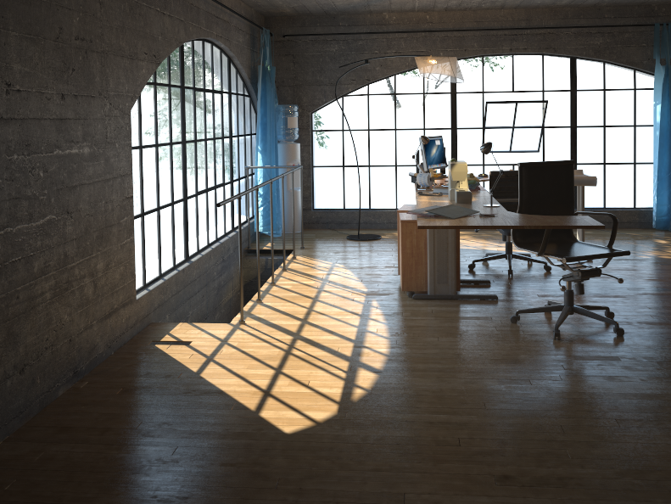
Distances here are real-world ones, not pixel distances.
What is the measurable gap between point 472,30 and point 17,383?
6.44m

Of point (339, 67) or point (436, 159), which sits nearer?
point (436, 159)

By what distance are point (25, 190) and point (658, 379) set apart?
10.3 feet

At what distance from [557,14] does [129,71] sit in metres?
5.56

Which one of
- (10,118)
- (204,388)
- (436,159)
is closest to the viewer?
(10,118)

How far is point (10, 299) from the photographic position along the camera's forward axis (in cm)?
323

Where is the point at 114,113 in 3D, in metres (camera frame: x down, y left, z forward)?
(-0.79, 1.27, 4.24)

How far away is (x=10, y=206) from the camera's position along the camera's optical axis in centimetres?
318

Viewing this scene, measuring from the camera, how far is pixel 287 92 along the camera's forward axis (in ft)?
28.4

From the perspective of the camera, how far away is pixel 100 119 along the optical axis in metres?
4.05

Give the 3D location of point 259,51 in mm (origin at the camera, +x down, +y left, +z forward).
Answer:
(-2260, 865, 8255)

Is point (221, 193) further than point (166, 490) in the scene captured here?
Yes

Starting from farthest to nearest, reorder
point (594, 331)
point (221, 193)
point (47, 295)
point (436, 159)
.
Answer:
1. point (221, 193)
2. point (436, 159)
3. point (594, 331)
4. point (47, 295)

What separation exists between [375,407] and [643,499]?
3.96 ft

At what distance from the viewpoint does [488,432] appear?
10.6 ft

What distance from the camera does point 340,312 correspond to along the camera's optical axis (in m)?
5.15

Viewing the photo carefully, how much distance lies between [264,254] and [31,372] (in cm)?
438

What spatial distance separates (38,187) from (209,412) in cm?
128

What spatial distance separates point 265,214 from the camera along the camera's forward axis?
7.88 metres

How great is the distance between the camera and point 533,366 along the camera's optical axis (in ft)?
13.2

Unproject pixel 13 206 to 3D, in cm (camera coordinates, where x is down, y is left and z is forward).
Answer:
(-19, 138, 321)

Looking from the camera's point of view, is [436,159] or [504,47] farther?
[504,47]

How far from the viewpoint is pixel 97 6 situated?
3.96 metres
